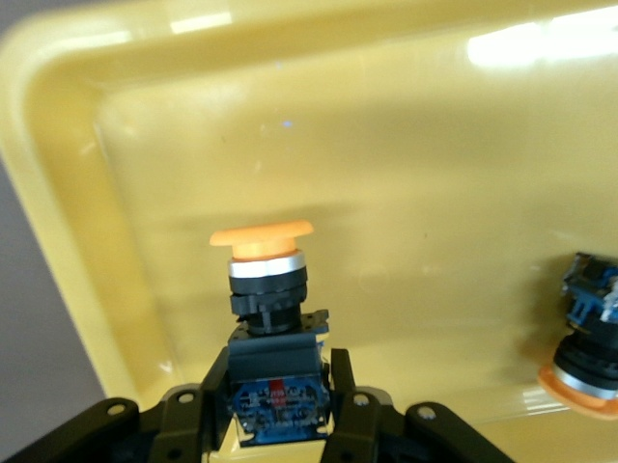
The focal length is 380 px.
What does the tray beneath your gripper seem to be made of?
It seems to be made of glossy plastic.
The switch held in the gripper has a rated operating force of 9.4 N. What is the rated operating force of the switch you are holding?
Its rated operating force is 9.4 N.
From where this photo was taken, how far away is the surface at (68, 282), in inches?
6.1
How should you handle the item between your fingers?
Grip the body firmly, avoid pressing the cap.
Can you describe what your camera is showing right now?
A black gripper holds a push-button switch with an orange cap and a blue body over a shiny yellow tray, with a similar switch lying at the right edge.
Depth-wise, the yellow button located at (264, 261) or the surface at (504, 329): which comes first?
yellow button located at (264, 261)
